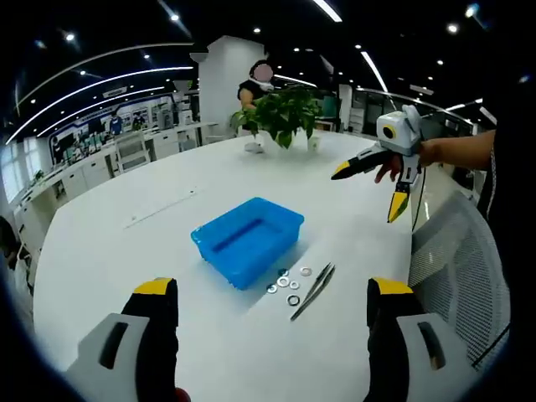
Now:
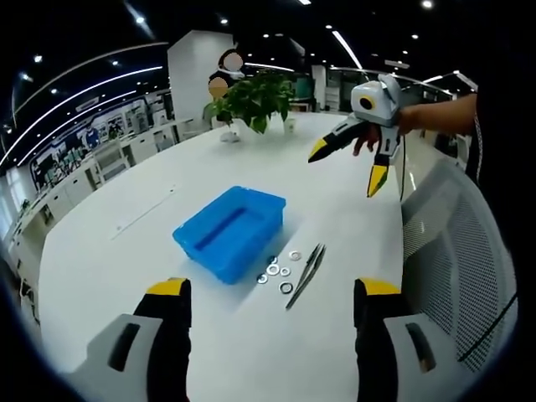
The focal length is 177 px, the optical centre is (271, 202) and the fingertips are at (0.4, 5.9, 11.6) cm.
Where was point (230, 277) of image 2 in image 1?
[242, 283]
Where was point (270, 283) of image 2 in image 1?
[279, 294]
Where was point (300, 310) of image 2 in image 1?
[306, 322]
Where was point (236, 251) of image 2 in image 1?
[251, 259]
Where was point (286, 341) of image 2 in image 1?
[287, 349]
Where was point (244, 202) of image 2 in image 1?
[263, 213]
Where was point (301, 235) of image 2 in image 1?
[314, 252]
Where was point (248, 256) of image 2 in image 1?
[261, 266]
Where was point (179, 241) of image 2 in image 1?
[196, 242]
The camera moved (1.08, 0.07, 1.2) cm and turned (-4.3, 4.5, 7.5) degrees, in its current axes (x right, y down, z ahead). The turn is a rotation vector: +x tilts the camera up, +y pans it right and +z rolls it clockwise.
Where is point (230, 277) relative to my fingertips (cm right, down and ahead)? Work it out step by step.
Same point in image 1: (242, 283)
Lens distortion: small
Without the rotation = (242, 283) rotated by (4.3, -4.5, -7.5) degrees = (239, 272)
Shift in x = 239 - 230 = 9 px, too small to triangulate
Estimated depth ~ 22.1 cm
Right of the camera ~ -5.5 cm
Down from the camera ~ 10.3 cm
Offset = (right, down, depth) - fingertips = (-5.5, 10.3, 22.1) - (0.4, 5.9, 11.6) = (-5.9, 4.4, 10.5) cm
Between the fingers? no
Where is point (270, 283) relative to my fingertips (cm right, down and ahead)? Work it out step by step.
Same point in image 1: (279, 294)
Lens distortion: small
Without the rotation = (279, 294) rotated by (4.3, -4.5, -7.5) degrees = (276, 277)
Shift in x = 276 - 270 = 6 px, too small to triangulate
Estimated depth ~ 23.1 cm
Right of the camera ~ -0.1 cm
Down from the camera ~ 11.5 cm
Offset = (right, down, depth) - fingertips = (-0.1, 11.5, 23.1) - (0.4, 5.9, 11.6) = (-0.5, 5.6, 11.5) cm
Between the fingers? no
